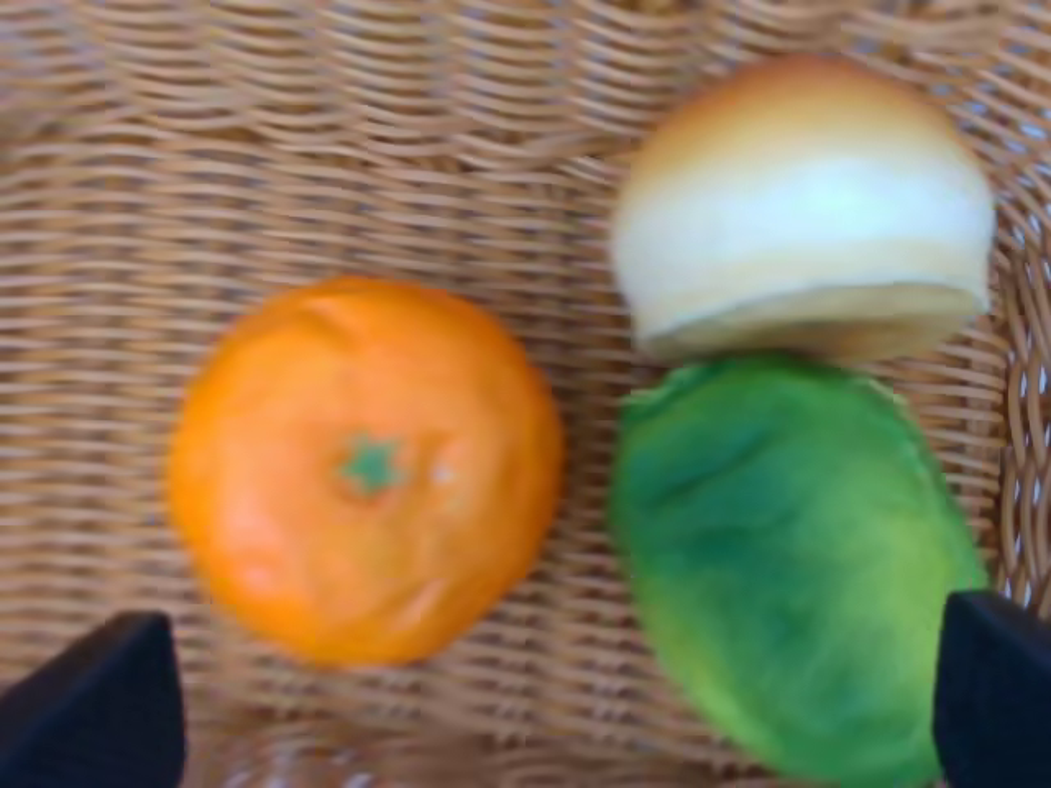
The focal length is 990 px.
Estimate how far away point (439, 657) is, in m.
0.215
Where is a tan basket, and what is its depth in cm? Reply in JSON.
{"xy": [214, 155], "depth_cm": 22.5}
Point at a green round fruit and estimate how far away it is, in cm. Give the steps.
Location: (793, 537)
Opposite edges: (646, 628), (964, 522)
Apparent size = √((964 - 646)² + (628 - 522)²) = 335 px
Physical size ≈ 5.7 cm
Depth = focal length × physical size / apparent size = 990 × 5.7 / 335 = 16.8 cm
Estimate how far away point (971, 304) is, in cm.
16.6
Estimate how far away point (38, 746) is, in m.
0.090
